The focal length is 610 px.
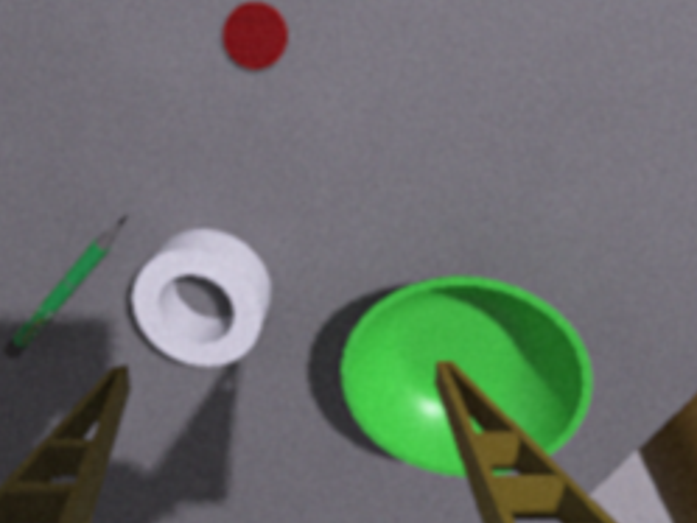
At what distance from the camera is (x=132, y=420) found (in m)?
0.30

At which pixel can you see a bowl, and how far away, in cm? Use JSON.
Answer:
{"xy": [485, 345], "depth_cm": 25.6}

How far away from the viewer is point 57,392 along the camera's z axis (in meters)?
0.29

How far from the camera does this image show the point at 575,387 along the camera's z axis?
238mm

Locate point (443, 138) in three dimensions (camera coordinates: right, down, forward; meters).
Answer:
(0.033, -0.046, 0.222)

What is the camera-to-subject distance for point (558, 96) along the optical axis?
0.21m

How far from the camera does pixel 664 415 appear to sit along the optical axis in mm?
269

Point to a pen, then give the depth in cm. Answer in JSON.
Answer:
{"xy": [62, 292], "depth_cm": 25.8}

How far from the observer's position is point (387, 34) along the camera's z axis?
0.676 feet

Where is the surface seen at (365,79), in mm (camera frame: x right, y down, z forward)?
(5, -66, 214)

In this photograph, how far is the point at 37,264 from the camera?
0.26 meters

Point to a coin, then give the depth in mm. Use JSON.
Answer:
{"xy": [256, 34], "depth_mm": 207}

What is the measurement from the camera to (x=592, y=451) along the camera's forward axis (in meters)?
0.28
